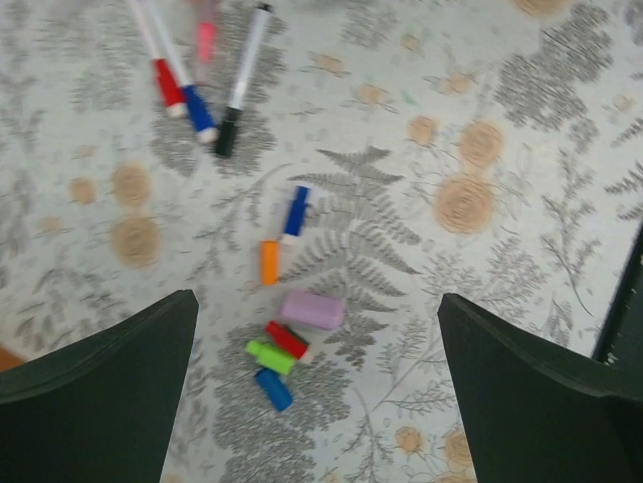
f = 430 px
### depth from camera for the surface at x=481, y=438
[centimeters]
approx. 11.1 centimeters

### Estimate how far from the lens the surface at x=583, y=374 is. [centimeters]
approx. 7.8 centimeters

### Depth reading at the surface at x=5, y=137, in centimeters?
approx. 32.6 centimeters

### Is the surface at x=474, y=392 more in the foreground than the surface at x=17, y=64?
yes

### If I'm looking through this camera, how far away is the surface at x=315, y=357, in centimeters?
approx. 31.5 centimeters

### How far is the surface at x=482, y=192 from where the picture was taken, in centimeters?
approx. 28.9 centimeters

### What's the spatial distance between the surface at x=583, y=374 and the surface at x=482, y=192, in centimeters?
approx. 22.7 centimeters

